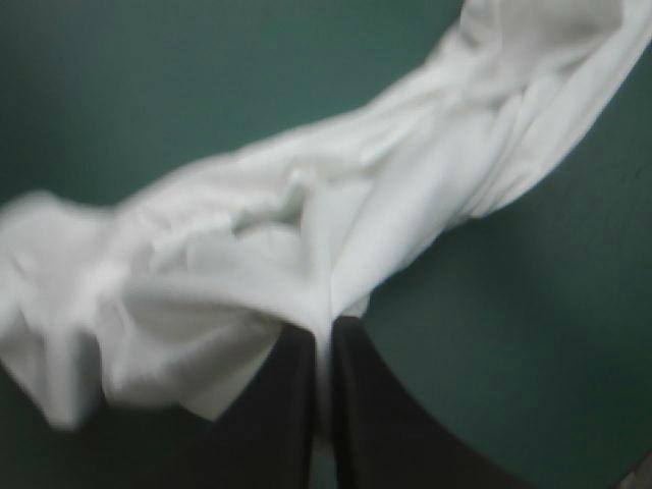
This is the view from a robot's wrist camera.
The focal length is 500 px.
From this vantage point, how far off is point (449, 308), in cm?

41.5 cm.

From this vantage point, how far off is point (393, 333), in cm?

40.2 cm.

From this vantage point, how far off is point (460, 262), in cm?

42.8 cm.

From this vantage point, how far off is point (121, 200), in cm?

40.7 cm.

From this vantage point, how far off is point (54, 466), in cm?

35.0 cm.

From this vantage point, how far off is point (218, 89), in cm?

45.0 cm.

